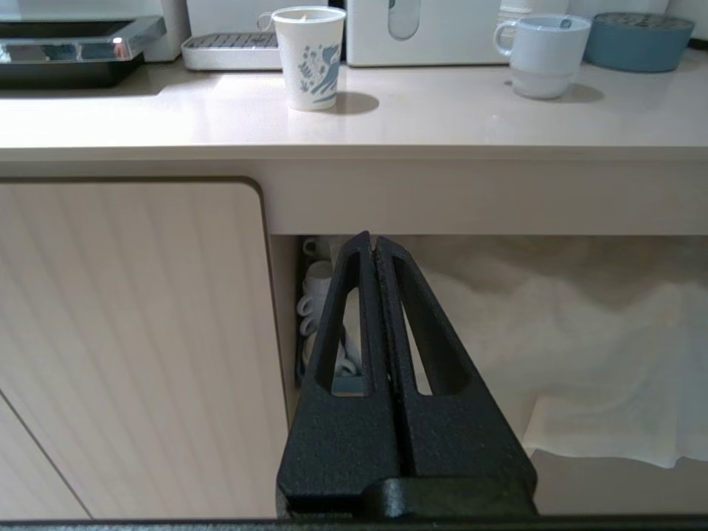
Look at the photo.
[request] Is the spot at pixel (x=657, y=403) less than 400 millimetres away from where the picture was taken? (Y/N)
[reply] N
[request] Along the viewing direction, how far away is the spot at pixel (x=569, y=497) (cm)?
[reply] Roughly 89.1 centimetres.
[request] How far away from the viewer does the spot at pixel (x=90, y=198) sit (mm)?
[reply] That's 467 millimetres.
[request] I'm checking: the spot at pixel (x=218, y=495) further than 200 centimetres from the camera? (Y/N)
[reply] N
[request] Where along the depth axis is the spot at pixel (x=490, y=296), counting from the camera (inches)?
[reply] Estimated at 29.7 inches.
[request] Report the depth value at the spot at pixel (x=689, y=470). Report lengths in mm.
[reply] 837 millimetres, roughly.
